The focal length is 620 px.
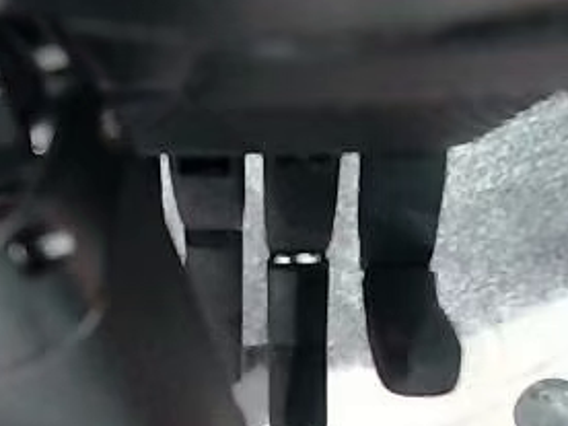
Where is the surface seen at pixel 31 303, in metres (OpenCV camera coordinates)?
(-0.018, 0.006, 0.041)

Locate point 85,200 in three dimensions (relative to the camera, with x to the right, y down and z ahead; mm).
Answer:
(-15, -1, 48)

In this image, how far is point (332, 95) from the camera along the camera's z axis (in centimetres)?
5.6

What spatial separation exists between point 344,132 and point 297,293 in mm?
87

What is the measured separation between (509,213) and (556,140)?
5.9cm

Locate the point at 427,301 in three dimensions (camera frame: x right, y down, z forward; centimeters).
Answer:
(3.5, 2.2, 15.3)

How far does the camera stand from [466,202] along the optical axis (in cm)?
50.8

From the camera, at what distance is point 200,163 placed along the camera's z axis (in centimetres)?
13.2

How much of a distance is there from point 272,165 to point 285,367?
4.7 cm

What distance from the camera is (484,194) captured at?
0.501 m

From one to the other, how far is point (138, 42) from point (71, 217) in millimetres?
15

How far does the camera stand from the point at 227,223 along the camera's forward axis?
13.9cm

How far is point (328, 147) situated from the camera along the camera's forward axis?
0.222 feet

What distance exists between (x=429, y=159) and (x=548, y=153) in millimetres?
381

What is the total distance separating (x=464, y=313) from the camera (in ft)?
1.703

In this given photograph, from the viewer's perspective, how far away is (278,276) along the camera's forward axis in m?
0.148

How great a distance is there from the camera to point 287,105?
0.058 metres

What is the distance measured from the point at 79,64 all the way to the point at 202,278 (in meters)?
0.091
